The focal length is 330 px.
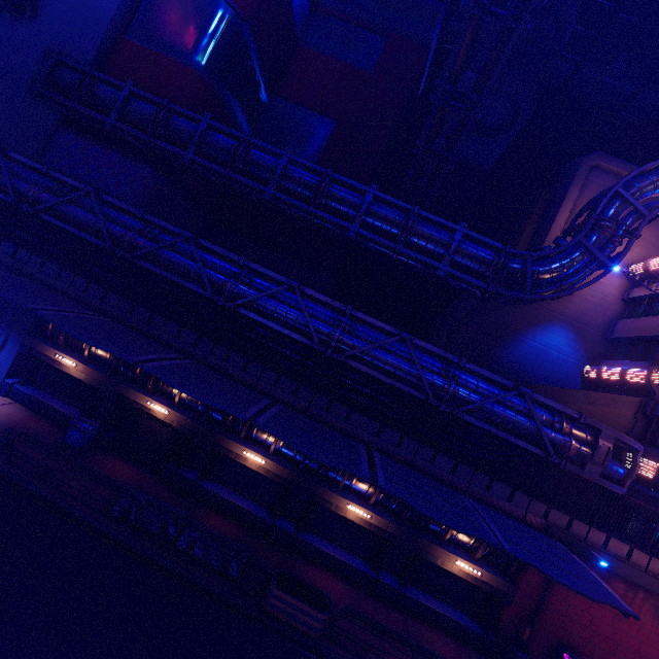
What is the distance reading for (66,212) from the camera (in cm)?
1462

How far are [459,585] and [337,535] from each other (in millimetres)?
5785

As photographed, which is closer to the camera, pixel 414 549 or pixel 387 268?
pixel 414 549

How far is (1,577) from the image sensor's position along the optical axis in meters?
8.56

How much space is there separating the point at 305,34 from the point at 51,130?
22.2 m

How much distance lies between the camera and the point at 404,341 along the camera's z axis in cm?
1555

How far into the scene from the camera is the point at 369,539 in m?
15.0

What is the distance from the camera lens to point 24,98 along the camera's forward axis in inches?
746

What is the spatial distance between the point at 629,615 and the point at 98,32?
120ft

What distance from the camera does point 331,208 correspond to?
1820 centimetres

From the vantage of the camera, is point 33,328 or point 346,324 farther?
point 33,328

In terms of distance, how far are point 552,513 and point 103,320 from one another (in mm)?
20656

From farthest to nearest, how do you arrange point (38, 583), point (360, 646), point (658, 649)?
1. point (658, 649)
2. point (360, 646)
3. point (38, 583)

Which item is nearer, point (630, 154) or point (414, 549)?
point (414, 549)

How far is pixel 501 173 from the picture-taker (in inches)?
1810

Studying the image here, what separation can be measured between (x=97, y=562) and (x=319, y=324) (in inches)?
416

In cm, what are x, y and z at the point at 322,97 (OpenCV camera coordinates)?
(-57, -1991, 2825)

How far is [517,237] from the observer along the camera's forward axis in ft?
93.0

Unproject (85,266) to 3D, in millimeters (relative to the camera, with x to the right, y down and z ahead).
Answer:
(-11825, -3075, 16000)

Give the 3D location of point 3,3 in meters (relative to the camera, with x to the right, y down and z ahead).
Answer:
(-15.86, -15.86, 16.03)

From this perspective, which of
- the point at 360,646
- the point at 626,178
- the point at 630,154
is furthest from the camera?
the point at 630,154

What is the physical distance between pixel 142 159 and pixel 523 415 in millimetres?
25257

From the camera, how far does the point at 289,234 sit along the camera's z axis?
27.6 meters
